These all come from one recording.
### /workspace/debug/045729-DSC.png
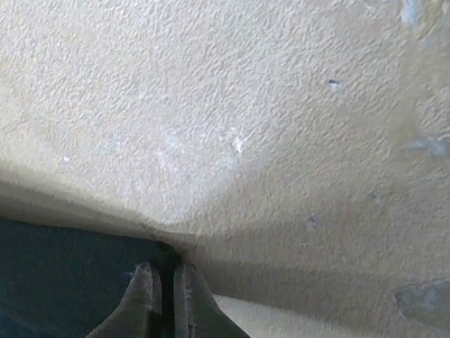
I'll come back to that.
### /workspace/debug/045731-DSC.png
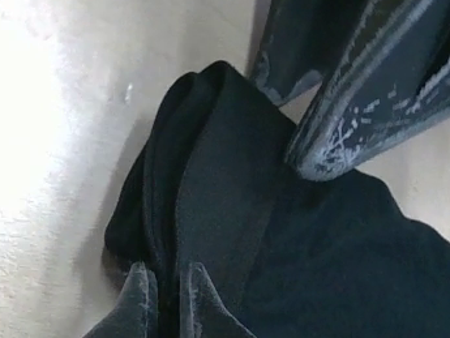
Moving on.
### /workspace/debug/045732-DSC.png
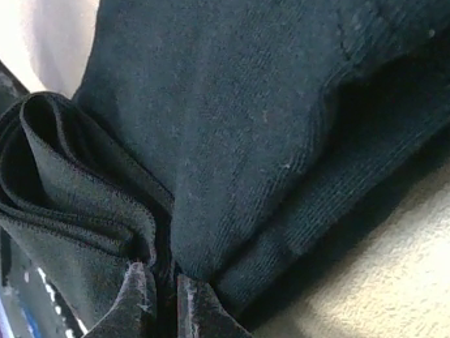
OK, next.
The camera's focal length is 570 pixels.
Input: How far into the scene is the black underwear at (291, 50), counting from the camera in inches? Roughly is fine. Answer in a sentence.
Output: Seen from the camera, the black underwear at (291, 50) lies at a depth of 4 inches.
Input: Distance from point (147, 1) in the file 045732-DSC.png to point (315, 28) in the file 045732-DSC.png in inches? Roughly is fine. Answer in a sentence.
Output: A string stretched from point (315, 28) in the file 045732-DSC.png to point (147, 1) in the file 045732-DSC.png would measure 3 inches.
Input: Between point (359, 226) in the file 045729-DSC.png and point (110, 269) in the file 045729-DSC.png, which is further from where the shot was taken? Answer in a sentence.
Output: Of point (110, 269) in the file 045729-DSC.png and point (359, 226) in the file 045729-DSC.png, the more remote from the camera is point (110, 269) in the file 045729-DSC.png.
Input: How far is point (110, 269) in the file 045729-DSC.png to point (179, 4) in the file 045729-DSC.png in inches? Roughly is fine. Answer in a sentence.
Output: As the crow flies, point (110, 269) in the file 045729-DSC.png to point (179, 4) in the file 045729-DSC.png is 3 inches.
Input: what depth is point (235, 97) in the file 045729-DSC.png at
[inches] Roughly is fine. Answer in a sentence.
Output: The depth at point (235, 97) in the file 045729-DSC.png is 5 inches.
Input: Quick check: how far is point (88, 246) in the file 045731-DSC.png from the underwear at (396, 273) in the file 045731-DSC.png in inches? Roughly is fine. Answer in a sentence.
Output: The vector from point (88, 246) in the file 045731-DSC.png to the underwear at (396, 273) in the file 045731-DSC.png has a length of 5 inches.
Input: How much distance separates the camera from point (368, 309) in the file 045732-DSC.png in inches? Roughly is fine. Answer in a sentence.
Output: Measured from the camera, point (368, 309) in the file 045732-DSC.png is 4 inches away.
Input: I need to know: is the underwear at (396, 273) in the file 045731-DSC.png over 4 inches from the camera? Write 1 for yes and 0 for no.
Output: 1
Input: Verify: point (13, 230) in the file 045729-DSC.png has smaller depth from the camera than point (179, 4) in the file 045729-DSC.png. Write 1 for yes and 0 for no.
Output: 0
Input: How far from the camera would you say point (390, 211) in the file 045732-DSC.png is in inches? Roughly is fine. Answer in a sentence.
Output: Measured from the camera, point (390, 211) in the file 045732-DSC.png is 4 inches away.
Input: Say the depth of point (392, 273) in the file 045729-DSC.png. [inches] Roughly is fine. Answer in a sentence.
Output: The camera sees point (392, 273) in the file 045729-DSC.png at a depth of 5 inches.
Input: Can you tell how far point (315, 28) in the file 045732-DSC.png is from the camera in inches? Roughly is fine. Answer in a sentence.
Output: Point (315, 28) in the file 045732-DSC.png lies at roughly 3 inches from the camera.
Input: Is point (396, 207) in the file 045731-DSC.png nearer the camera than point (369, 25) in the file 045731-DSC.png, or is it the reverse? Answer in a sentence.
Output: Of point (396, 207) in the file 045731-DSC.png and point (369, 25) in the file 045731-DSC.png, the shallower in depth is point (369, 25) in the file 045731-DSC.png.
